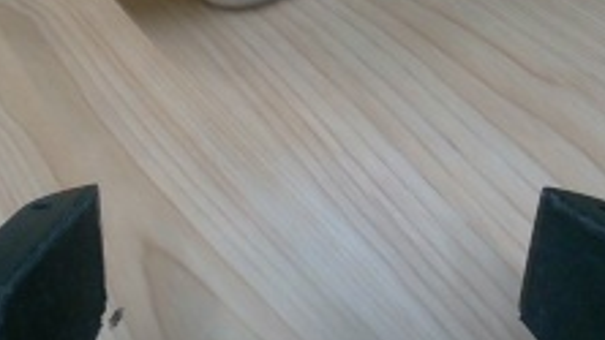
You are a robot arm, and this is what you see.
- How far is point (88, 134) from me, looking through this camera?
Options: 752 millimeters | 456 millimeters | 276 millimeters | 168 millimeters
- 168 millimeters
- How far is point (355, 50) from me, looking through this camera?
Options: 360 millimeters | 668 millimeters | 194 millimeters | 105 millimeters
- 194 millimeters
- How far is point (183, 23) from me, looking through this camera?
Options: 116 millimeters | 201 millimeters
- 201 millimeters
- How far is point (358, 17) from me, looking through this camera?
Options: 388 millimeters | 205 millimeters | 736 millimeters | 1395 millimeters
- 205 millimeters
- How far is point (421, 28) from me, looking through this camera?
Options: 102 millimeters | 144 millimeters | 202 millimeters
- 202 millimeters
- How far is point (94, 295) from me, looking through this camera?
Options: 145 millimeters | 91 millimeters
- 91 millimeters
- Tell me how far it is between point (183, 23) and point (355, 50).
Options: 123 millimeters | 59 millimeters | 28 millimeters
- 59 millimeters
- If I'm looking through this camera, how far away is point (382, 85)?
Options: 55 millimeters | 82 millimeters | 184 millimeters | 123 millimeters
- 184 millimeters
